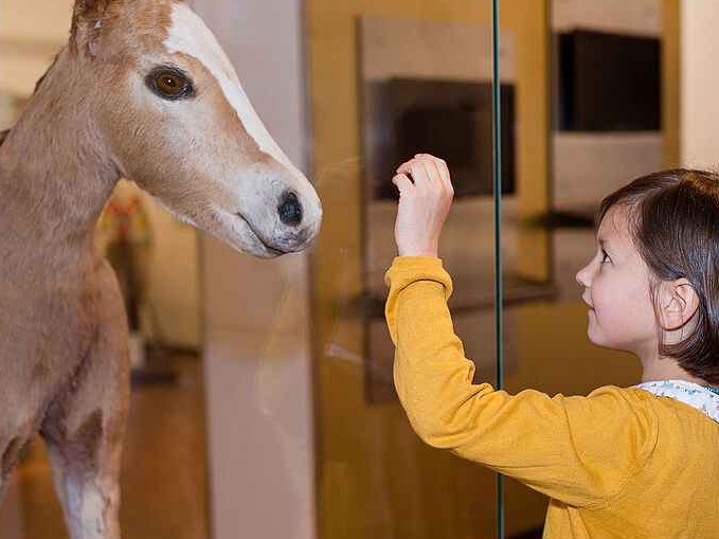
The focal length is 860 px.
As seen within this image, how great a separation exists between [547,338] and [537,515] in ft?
0.99

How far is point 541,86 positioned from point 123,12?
1033 millimetres

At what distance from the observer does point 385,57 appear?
3.02ft

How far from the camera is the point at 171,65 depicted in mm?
674

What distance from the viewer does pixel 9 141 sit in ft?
2.36

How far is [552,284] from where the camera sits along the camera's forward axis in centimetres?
144

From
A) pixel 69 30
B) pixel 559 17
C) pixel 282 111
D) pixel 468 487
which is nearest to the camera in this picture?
pixel 69 30

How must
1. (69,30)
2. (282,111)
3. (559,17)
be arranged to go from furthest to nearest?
(559,17) → (282,111) → (69,30)

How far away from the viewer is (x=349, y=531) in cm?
97

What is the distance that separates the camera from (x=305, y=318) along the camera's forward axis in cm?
87

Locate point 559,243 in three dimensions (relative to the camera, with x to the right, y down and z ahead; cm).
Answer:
(37, -5, 159)

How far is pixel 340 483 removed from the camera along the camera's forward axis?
95cm

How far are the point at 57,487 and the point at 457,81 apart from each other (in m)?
0.59

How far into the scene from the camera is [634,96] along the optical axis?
62.2 inches

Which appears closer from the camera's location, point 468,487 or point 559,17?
point 468,487

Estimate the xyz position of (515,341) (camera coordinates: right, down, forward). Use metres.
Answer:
(0.25, 0.12, 1.37)

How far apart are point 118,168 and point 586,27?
109 cm

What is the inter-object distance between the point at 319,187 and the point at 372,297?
0.47ft

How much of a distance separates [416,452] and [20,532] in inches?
18.1

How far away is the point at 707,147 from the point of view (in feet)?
7.07

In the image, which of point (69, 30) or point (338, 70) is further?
point (338, 70)

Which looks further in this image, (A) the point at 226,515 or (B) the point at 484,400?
(A) the point at 226,515

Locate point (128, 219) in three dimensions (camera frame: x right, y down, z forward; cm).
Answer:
(-20, -4, 75)
